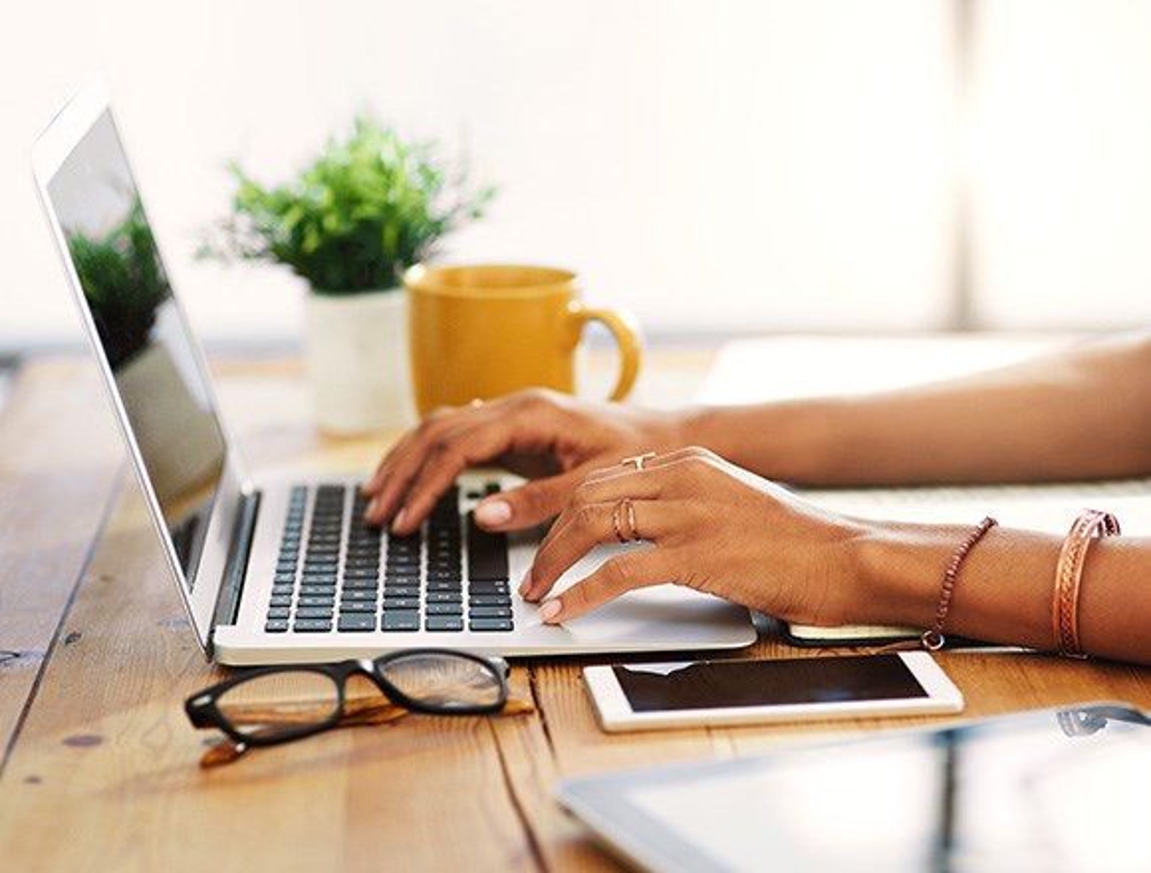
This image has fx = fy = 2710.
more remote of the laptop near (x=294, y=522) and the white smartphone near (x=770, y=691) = The laptop.
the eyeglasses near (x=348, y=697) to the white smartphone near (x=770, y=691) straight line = 16.2 cm.
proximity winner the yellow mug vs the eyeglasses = The eyeglasses.
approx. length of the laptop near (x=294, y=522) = 36.4 cm.
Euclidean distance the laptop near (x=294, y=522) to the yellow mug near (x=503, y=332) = 17.7 cm.
